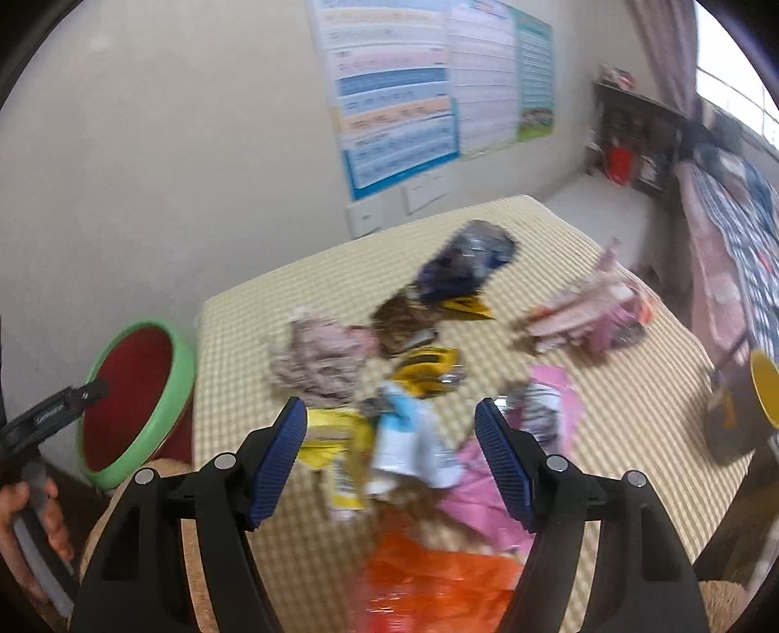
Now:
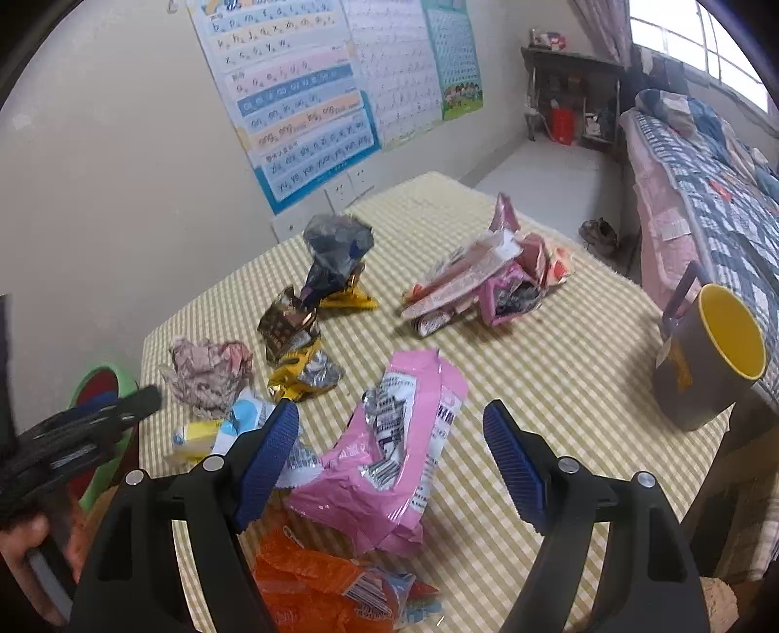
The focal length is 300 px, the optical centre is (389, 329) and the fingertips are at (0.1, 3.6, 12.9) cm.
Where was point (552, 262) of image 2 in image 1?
[643, 306]
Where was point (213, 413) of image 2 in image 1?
[327, 401]
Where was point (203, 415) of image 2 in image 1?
[314, 401]
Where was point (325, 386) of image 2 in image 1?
[451, 387]
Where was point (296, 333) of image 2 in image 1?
[420, 329]
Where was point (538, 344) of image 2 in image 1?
[626, 376]
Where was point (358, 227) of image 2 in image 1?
[502, 240]
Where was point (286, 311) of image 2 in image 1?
[412, 306]
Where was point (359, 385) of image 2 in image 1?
[481, 391]
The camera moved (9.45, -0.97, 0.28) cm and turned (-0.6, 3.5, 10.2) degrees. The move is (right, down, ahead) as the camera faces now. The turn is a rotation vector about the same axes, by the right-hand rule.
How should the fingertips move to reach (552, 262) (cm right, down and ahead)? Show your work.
Same point in image 1: (643, 306)
Lens distortion: too large to triangulate
Estimated depth ≈ 24.1 cm
Right of the camera ≈ 15.0 cm
Down from the camera ≈ -6.2 cm
From the fingertips = (right, down, depth) − fingertips = (15.0, -6.2, 24.1) − (0.1, 3.6, 12.9) = (14.9, -9.8, 11.2) cm
Between the fingers? no
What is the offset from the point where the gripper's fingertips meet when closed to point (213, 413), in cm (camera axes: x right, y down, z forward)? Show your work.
Same point in image 1: (327, 401)
Lens distortion: too large to triangulate
Estimated depth ≈ 20.5 cm
Right of the camera ≈ -14.2 cm
Down from the camera ≈ 6.8 cm
From the fingertips = (right, down, depth) − fingertips = (-14.2, 6.8, 20.5) − (0.1, 3.6, 12.9) = (-14.3, 3.2, 7.6) cm
Between the fingers? no
